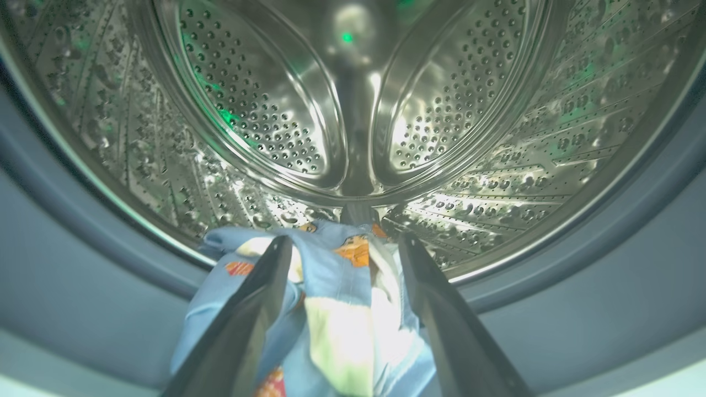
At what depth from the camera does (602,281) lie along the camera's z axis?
0.419 feet

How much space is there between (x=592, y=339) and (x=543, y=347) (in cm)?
2.0

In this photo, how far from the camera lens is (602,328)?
117mm

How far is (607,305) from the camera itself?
0.121 m

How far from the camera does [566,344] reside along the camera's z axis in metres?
0.122

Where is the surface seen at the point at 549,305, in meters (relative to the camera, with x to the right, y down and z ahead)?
(0.102, 0.058, 0.139)

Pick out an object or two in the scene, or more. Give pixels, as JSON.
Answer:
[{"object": "grey seal", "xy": [83, 265]}, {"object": "steel drum", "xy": [249, 109]}]

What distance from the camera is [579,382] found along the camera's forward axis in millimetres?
110

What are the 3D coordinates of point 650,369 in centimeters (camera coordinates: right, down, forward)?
(11.6, 6.9, 9.9)

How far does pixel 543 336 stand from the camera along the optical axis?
130mm

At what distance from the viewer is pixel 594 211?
5.77 inches

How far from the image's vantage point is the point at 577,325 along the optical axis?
0.124m
